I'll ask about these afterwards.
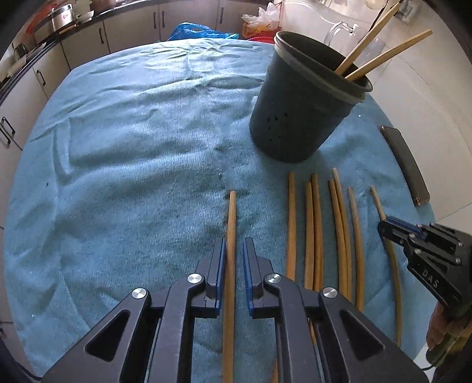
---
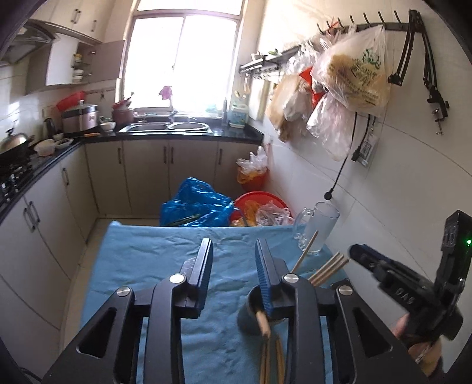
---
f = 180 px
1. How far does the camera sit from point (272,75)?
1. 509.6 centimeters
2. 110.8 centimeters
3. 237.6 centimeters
2. 110.8 centimeters
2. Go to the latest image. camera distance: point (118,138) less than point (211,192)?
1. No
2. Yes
1. No
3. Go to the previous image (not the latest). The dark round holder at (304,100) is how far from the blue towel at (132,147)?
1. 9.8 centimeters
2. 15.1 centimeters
2. 15.1 centimeters
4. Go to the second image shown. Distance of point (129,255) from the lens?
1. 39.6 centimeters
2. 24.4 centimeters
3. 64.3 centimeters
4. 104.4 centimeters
1. 39.6 centimeters
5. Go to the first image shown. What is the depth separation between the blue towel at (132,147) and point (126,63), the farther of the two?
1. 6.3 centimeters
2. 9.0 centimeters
1. 6.3 centimeters
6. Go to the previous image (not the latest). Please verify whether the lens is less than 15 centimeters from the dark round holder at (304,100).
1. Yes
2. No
1. Yes
